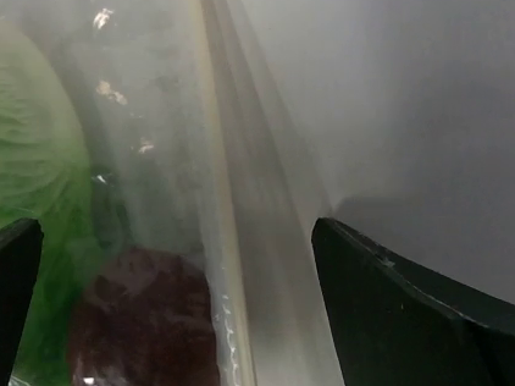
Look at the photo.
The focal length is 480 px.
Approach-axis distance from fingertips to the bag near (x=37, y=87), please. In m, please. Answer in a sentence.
Depth-wise, along the approach, the bag near (x=37, y=87) lies in front of the fingers by 0.061 metres.
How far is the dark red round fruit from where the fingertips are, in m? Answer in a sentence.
The separation between the fingertips and the dark red round fruit measures 0.046 metres.
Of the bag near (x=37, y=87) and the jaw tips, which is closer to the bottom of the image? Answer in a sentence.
The jaw tips are closer to the bottom edge than the bag near (x=37, y=87).
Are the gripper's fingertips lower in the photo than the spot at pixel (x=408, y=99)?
Yes.
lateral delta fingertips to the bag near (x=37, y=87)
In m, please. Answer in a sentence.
In the left-right direction, the bag near (x=37, y=87) is displaced from the claw by 0.054 metres to the left.
